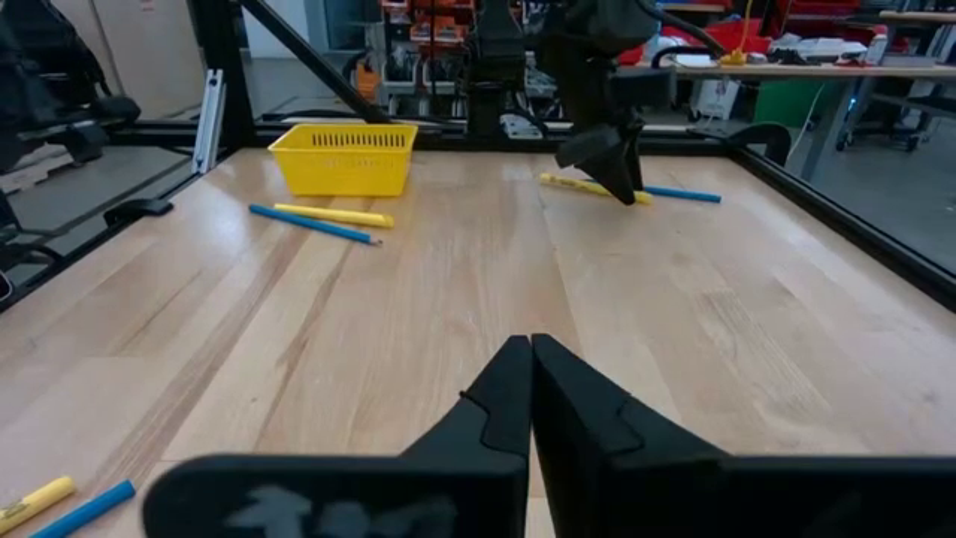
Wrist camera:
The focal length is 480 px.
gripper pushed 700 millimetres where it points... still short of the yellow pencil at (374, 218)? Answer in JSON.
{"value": false}
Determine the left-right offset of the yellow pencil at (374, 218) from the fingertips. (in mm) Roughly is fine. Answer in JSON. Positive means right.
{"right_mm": -118}
